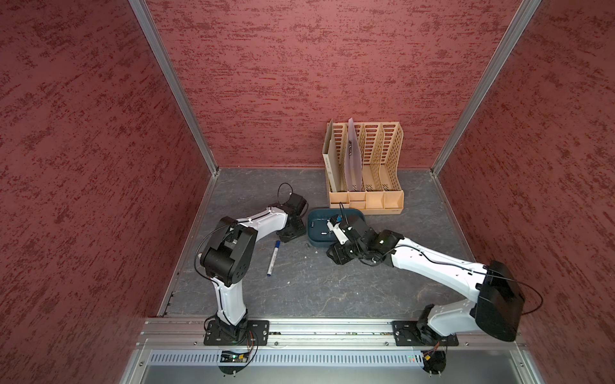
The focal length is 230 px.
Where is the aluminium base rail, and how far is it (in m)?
(285, 335), 0.760 m
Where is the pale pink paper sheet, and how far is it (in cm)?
(352, 172), 121.2 cm
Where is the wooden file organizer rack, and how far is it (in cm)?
(382, 193), 103.2 cm
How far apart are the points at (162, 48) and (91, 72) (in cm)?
29.6
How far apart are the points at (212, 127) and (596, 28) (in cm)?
126.8
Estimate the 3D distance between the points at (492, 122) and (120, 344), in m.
1.444
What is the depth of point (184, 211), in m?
1.009
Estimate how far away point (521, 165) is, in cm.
75.3
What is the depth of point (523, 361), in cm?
71.4
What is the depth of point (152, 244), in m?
0.804
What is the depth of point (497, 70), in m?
0.851
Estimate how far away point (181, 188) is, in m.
0.985
